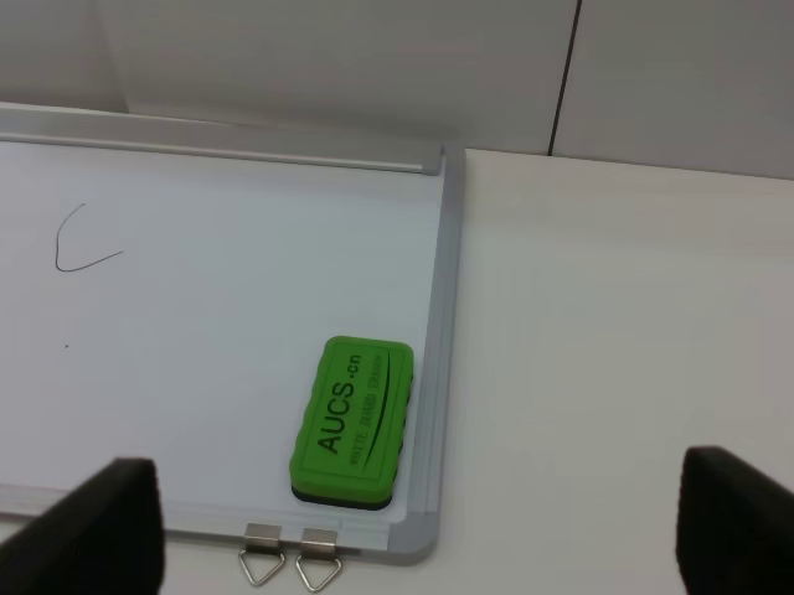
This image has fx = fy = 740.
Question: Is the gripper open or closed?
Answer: The gripper is open.

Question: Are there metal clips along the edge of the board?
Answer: Yes, there are two.

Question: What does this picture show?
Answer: A green eraser rests on a small whiteboard with a grey frame, lying on a white surface, with dark blurry gripper fingers at the lower corners.

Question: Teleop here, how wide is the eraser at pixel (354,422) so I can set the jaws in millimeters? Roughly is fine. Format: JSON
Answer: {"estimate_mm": 58}

